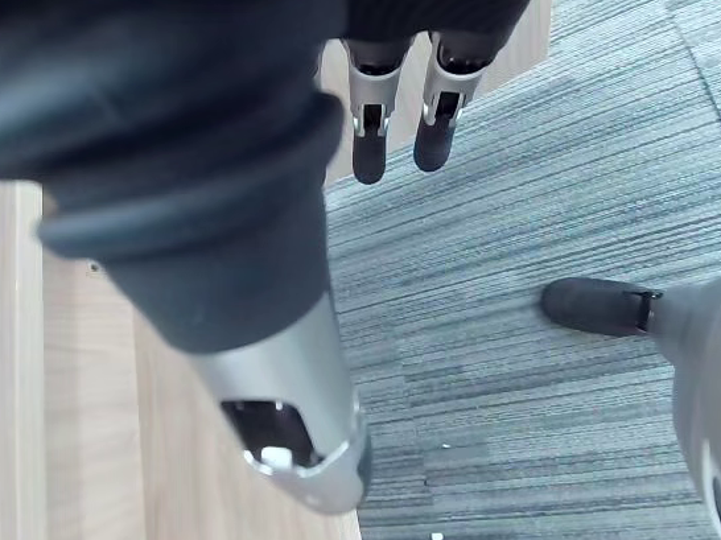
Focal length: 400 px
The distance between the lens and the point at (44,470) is 236 mm.
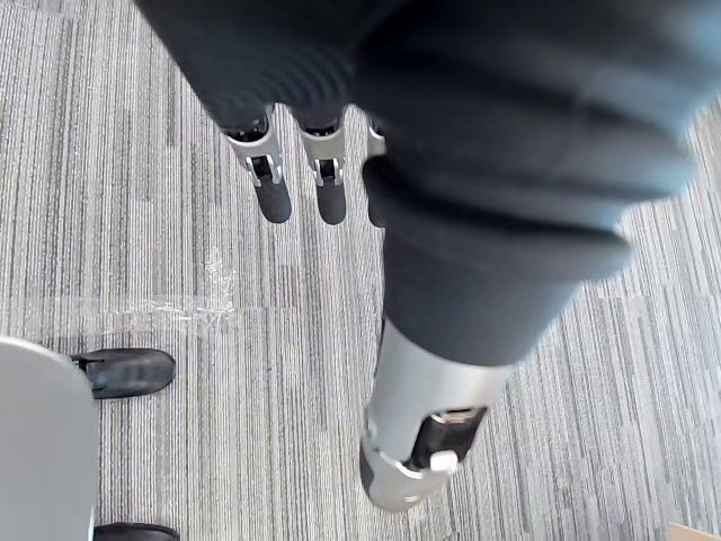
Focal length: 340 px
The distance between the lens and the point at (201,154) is 602 mm.
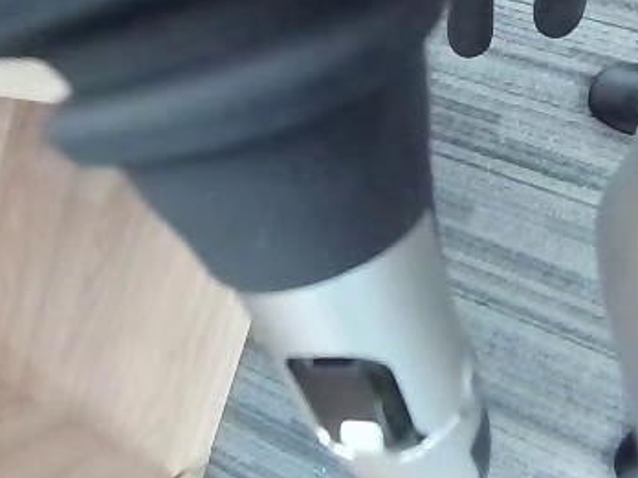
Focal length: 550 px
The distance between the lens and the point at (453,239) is 600 mm.
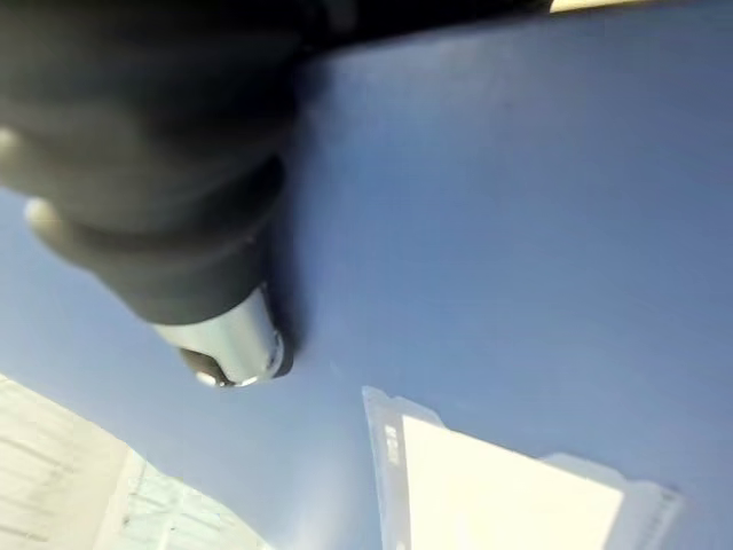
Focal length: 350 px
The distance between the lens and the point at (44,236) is 66 mm.
